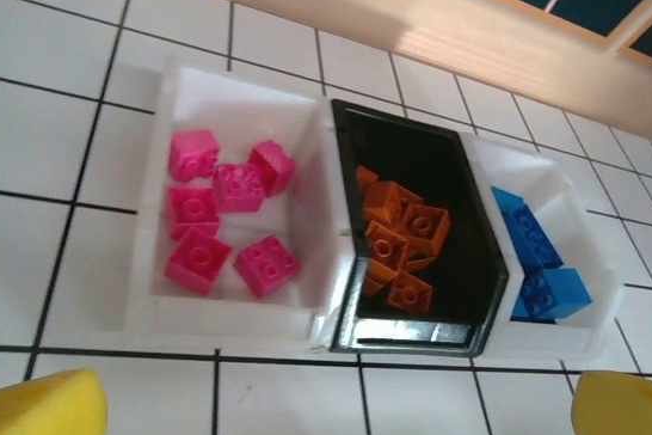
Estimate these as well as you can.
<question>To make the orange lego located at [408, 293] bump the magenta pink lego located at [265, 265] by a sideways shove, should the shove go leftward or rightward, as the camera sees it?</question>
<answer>leftward</answer>
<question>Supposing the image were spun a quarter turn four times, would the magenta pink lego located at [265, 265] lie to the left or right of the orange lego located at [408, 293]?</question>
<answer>left</answer>
